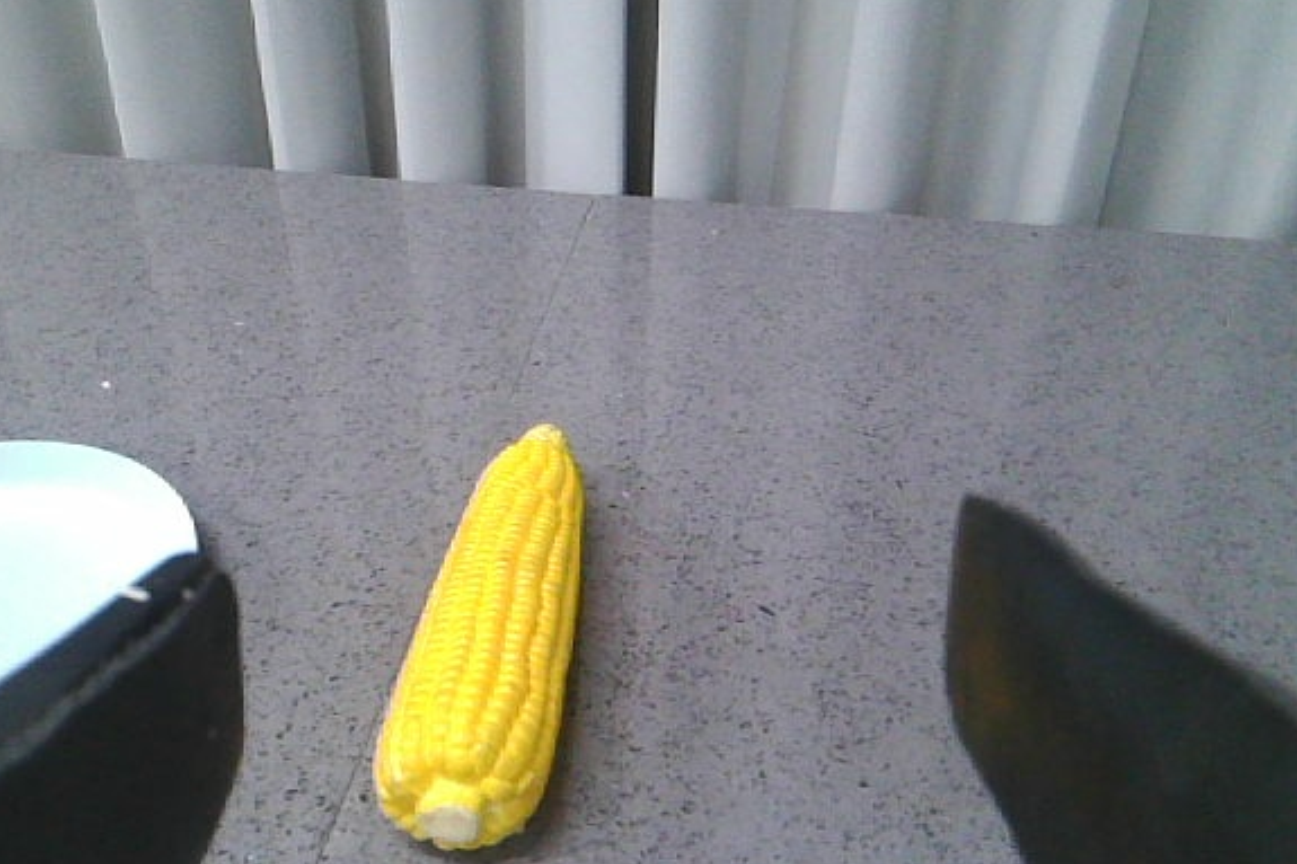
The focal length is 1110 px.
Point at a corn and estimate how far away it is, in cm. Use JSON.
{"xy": [474, 716], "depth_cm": 30.8}
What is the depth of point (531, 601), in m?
0.347
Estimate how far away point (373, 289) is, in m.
0.616
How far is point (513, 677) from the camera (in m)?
0.320
